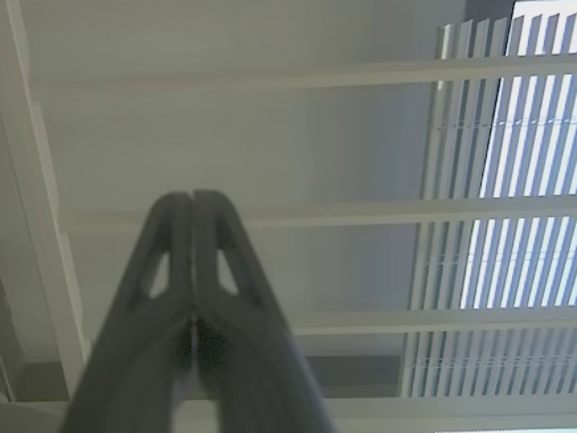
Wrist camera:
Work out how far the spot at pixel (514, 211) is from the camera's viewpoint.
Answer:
94.3 centimeters
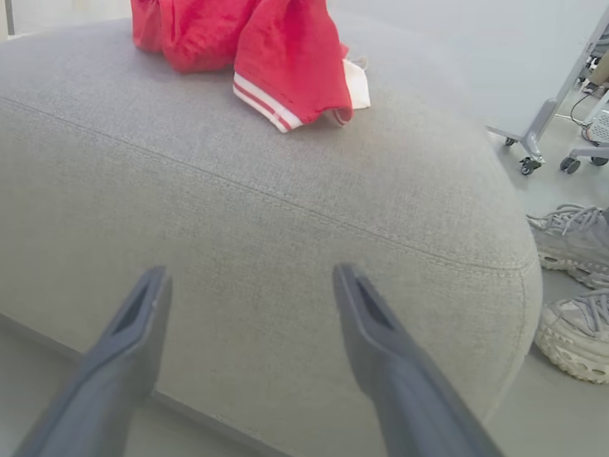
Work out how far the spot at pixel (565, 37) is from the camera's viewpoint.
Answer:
127.4 centimeters
